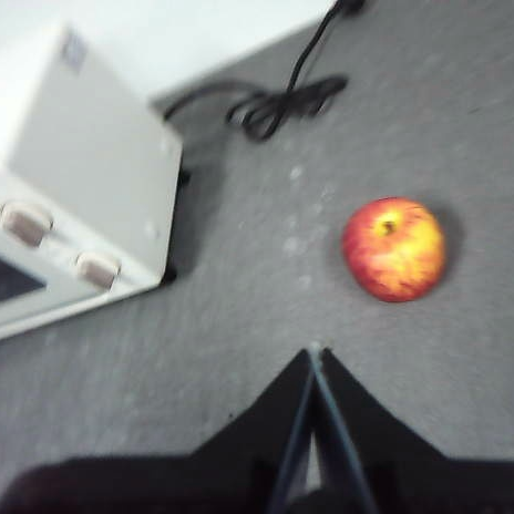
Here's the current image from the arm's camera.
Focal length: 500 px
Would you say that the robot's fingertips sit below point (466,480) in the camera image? no
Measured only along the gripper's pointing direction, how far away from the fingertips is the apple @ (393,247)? 21.7 centimetres
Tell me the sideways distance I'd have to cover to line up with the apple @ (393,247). right by 5.5 centimetres
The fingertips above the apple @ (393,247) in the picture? no
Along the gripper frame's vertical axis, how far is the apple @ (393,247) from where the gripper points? down by 4.4 centimetres
